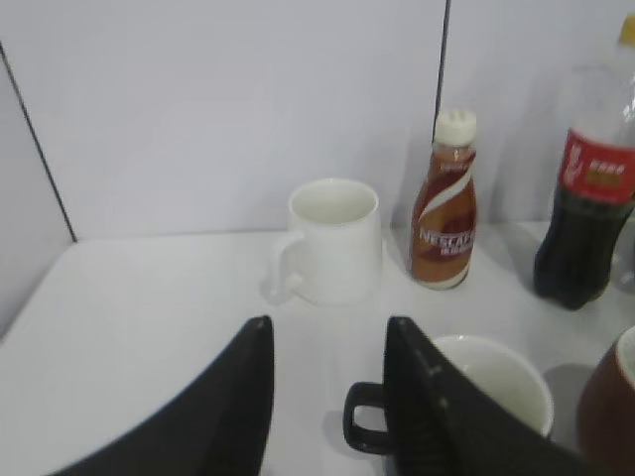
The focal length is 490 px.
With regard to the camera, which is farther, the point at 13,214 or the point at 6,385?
the point at 13,214

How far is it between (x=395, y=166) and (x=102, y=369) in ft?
1.095

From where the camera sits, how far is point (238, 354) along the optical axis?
9.6 cm

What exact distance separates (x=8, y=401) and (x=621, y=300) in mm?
522

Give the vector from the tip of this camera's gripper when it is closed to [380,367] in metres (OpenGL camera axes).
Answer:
(0.048, -0.082, -0.274)

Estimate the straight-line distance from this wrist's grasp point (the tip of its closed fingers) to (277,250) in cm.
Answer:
29.6

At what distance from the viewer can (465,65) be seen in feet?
1.495

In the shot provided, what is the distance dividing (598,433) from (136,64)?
0.455 m

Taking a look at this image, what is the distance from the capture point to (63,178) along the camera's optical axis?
0.510 m

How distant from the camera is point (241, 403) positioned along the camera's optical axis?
0.269 feet

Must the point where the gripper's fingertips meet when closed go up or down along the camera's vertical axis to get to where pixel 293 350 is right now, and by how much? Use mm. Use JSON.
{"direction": "down", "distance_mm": 73}

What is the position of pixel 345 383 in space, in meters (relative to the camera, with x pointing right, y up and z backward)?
(0.022, -0.126, -0.382)

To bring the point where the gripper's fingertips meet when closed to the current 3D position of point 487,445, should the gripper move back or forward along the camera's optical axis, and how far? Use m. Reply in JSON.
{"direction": "back", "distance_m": 0.052}

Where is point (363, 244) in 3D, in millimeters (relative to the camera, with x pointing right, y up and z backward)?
(40, -20, -428)

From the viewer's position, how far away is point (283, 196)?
0.533 m

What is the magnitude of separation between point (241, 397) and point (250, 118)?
16.59 inches

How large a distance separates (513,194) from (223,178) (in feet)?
1.035

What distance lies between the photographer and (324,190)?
1.550 feet

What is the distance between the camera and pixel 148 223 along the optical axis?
546 millimetres

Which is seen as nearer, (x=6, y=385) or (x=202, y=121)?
(x=6, y=385)

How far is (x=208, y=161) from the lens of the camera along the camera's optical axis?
50.5 cm

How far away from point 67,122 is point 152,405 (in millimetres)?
281

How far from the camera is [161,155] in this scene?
499 millimetres

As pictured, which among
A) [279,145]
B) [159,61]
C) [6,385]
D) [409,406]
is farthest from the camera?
[279,145]

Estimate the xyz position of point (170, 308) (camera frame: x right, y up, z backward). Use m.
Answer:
(-0.138, -0.082, -0.458)

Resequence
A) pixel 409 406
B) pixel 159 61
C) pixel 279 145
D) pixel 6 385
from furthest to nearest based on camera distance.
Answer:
1. pixel 279 145
2. pixel 159 61
3. pixel 6 385
4. pixel 409 406

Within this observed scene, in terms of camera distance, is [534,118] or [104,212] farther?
[104,212]
